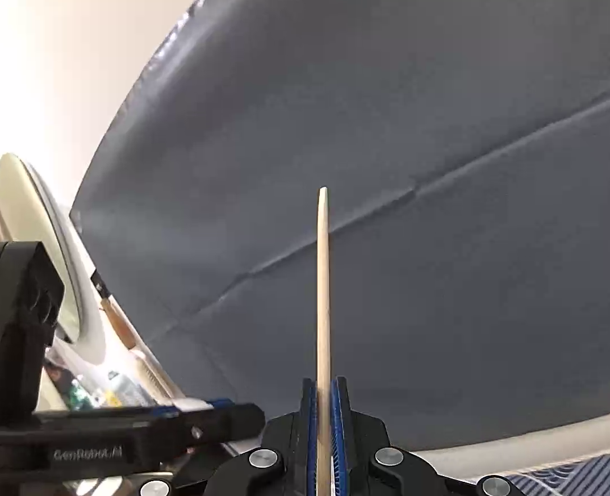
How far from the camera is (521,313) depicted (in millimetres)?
262

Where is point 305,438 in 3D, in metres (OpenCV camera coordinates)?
(0.000, 0.050, 0.083)

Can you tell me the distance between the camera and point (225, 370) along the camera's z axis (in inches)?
19.80

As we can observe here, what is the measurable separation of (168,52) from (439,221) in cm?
34.4

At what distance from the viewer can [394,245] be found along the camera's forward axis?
0.301m

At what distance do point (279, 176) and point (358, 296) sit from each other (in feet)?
0.460

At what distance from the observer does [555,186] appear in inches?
8.44

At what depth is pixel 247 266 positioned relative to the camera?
1.295 feet

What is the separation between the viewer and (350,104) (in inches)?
10.84

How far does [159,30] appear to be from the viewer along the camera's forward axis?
0.336 m

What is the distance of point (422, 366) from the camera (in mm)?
332

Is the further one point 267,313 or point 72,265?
point 72,265

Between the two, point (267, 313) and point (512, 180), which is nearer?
point (512, 180)

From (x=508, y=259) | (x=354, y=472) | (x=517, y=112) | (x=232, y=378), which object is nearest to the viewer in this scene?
(x=354, y=472)

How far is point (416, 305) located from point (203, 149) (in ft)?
0.903

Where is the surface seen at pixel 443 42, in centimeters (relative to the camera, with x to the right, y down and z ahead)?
(10.2, -16.2, 22.0)

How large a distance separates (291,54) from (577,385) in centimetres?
41.7
